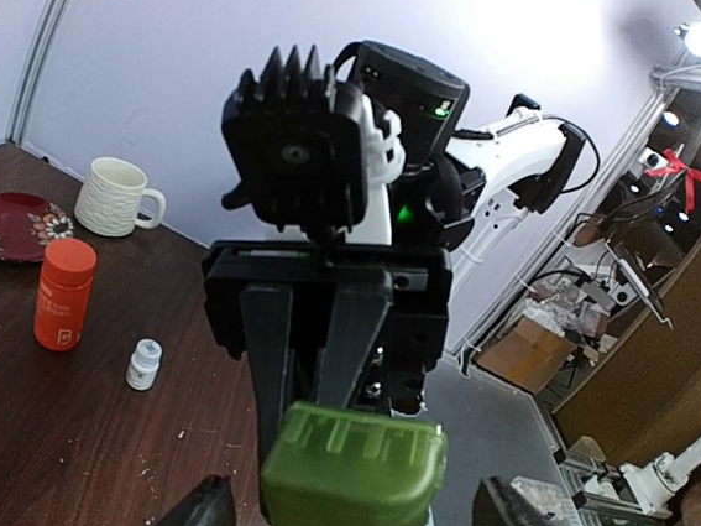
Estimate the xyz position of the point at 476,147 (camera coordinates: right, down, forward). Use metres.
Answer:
(0.101, -0.093, 0.318)

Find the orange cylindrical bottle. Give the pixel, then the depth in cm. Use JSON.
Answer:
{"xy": [63, 292], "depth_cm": 31.5}

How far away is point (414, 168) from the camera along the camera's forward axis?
0.224 meters

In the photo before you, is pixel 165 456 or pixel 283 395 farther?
pixel 165 456

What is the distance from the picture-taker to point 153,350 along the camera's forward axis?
1.213ft

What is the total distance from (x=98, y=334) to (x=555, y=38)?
0.804 meters

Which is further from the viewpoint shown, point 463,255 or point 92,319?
point 463,255

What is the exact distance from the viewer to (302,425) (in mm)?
91

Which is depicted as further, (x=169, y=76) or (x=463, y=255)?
(x=169, y=76)

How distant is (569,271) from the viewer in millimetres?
755

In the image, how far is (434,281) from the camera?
162 mm

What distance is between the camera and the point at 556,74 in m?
0.615

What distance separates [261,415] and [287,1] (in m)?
0.643

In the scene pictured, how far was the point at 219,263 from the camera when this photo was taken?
159 mm

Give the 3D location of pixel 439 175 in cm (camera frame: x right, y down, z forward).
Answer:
(5.4, -5.4, 24.8)

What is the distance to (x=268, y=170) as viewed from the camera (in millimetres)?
108

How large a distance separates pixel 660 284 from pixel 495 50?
2.807 meters

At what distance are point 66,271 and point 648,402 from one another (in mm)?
2937
